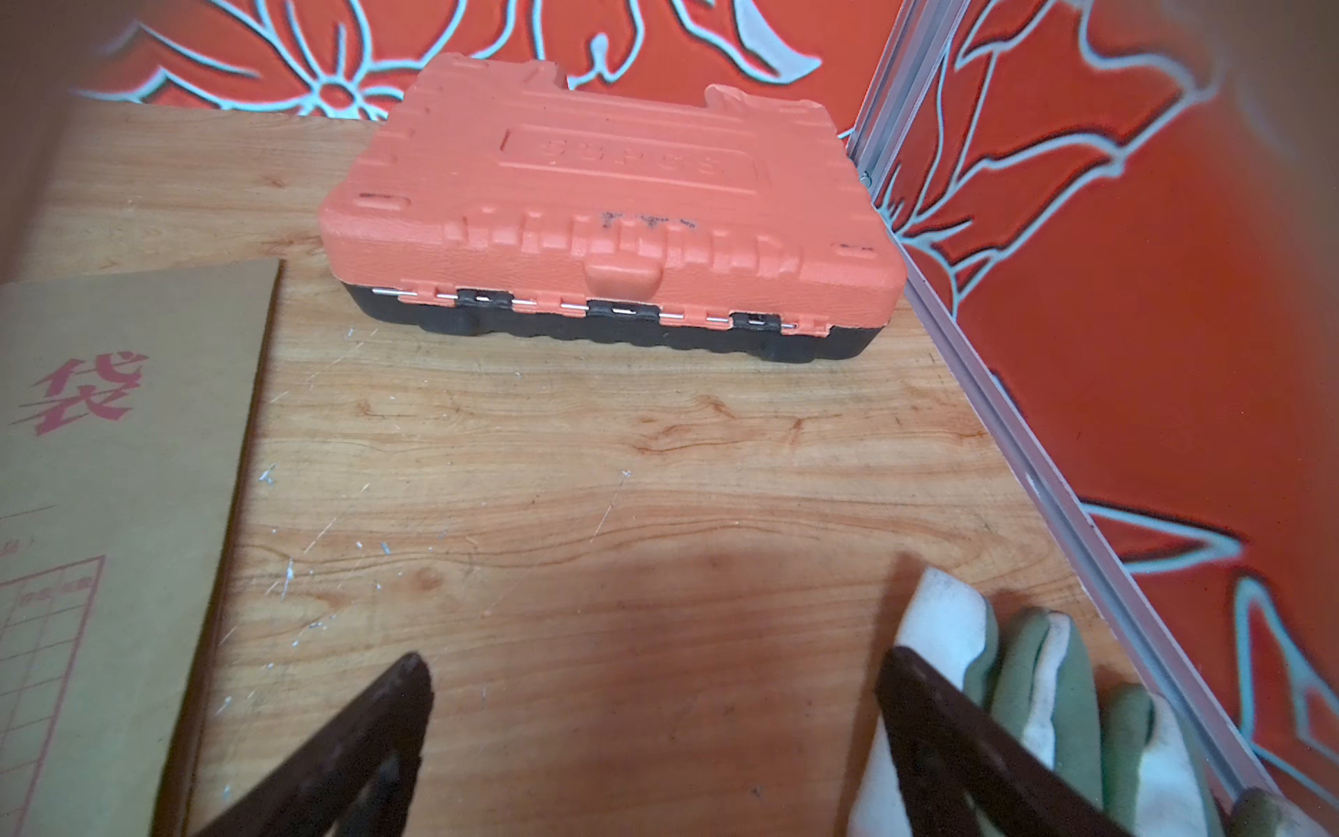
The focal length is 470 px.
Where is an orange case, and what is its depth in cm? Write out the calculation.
Pixel: (527, 196)
Endpoints: (341, 183), (885, 229)
Span in the image = √((885 - 341)² + (229 - 183)²) = 546 px
Real span ≈ 25.7 cm
Depth = focal length · real span / span in the image = 470 · 25.7 / 546 = 22.1 cm
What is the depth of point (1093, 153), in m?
0.270
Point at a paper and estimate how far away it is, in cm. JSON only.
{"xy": [132, 353], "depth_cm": 20.7}
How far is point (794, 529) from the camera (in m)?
0.197
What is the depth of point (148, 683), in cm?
14.0
